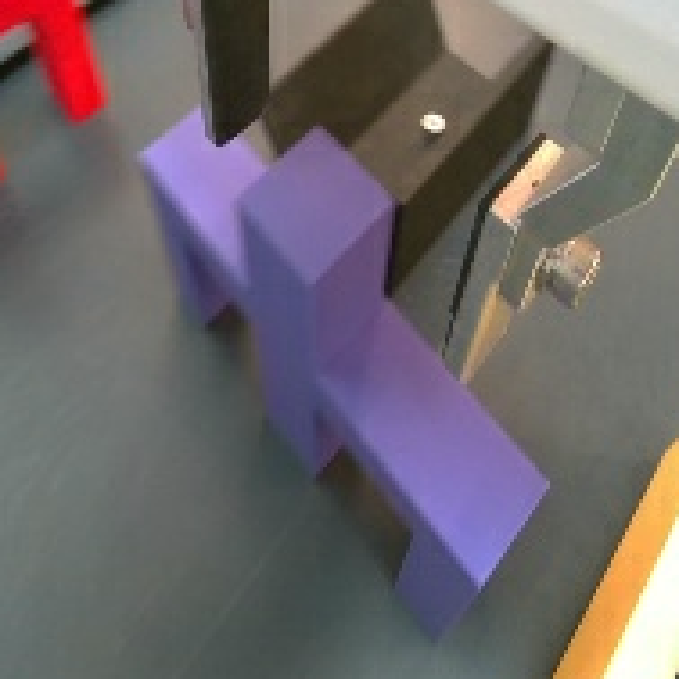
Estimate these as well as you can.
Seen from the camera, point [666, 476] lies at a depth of 0.209 metres.
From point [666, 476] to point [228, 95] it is 0.181 metres.
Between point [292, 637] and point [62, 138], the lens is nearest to point [292, 637].
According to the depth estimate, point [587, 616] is 0.200 metres from the camera.
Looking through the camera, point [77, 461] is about 0.221 metres away.
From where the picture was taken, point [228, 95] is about 0.137 metres away.
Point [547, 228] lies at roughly 0.110 metres from the camera.
